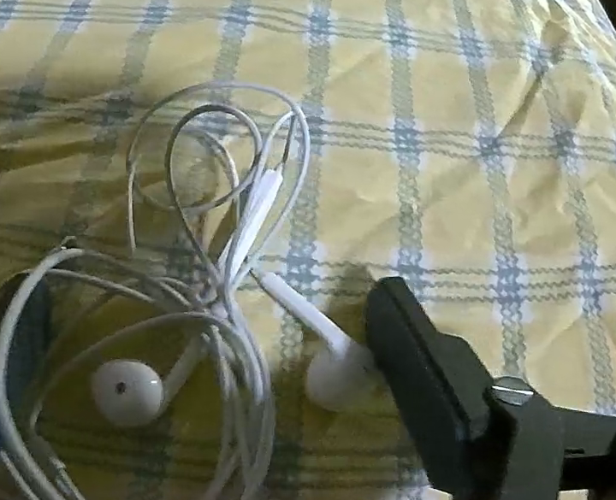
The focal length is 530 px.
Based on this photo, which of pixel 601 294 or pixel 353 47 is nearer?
pixel 601 294

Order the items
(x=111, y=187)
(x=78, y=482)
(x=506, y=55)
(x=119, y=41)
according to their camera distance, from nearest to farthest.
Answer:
(x=78, y=482) → (x=111, y=187) → (x=119, y=41) → (x=506, y=55)

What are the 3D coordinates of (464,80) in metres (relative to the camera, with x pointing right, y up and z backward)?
(0.055, 0.055, -0.170)

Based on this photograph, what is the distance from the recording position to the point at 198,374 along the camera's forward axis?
0.12 m

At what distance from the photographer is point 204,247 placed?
5.13 inches

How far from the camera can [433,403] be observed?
0.285ft

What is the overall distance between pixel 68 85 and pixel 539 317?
0.506 ft

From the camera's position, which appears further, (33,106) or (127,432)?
(33,106)

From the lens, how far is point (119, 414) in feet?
0.34

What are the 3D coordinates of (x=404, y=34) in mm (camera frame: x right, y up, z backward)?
(37, 75, -175)

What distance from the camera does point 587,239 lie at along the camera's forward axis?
0.15 meters

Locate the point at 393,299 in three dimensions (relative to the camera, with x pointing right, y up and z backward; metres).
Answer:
(0.018, -0.011, -0.111)

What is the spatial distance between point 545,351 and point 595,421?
0.05m

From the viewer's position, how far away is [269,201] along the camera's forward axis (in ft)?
0.45

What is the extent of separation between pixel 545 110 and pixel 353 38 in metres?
0.07

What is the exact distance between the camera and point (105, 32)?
0.512ft

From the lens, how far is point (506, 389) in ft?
0.27

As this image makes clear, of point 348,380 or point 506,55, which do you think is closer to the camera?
point 348,380

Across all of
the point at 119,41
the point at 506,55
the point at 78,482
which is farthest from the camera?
the point at 506,55

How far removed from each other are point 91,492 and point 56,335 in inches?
1.53

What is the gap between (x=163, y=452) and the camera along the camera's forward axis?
10.8cm

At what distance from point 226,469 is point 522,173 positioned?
118 mm

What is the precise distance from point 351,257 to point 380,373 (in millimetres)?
32
